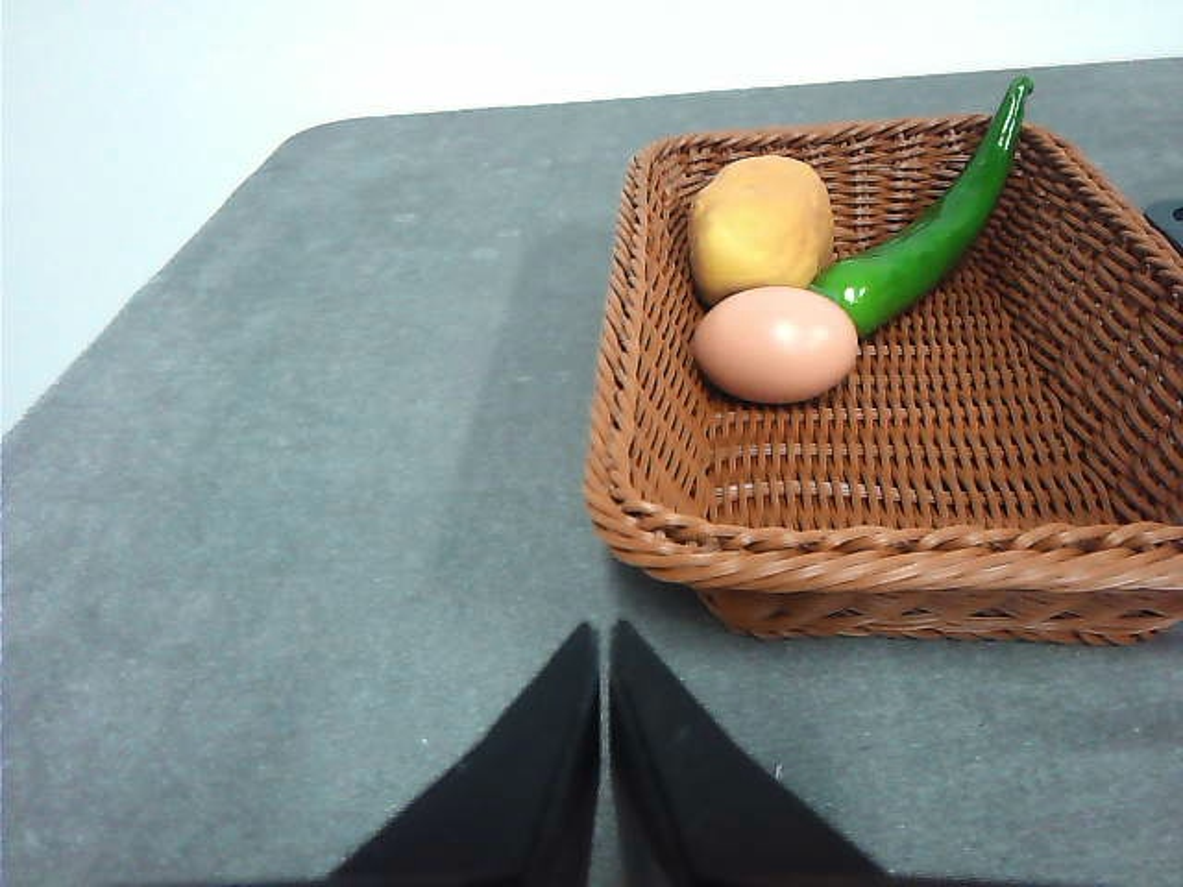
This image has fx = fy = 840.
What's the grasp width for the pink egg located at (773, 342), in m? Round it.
0.04 meters
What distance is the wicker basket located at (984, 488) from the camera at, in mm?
283 millimeters
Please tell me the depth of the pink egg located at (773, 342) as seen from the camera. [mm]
298 millimeters
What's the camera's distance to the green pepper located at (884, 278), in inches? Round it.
13 inches
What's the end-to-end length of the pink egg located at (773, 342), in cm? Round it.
6 centimeters
